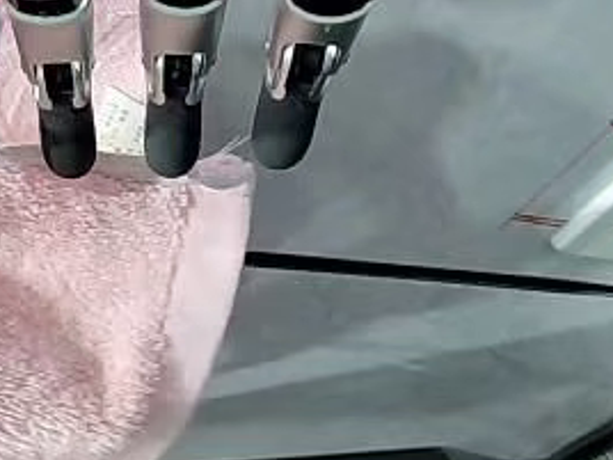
### How much is the distance from the point at (401, 243) to the point at (435, 365), in centimeters? Number only.
15.0

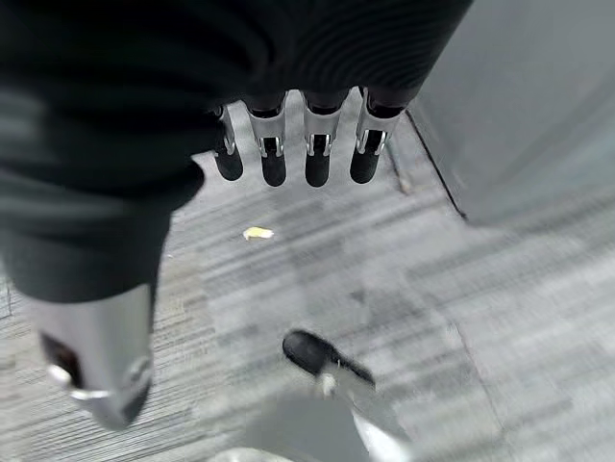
### How much is the distance from the point at (147, 387) to the point at (357, 394), in centimeters? Number only.
23.3

